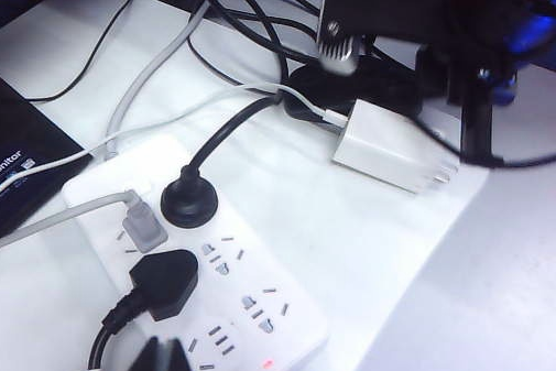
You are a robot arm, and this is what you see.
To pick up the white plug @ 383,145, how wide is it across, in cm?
4.6 cm.
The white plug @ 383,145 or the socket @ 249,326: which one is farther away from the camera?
The white plug.
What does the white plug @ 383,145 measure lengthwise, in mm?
79 mm.
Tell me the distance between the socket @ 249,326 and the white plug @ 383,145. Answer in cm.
15.7 cm.
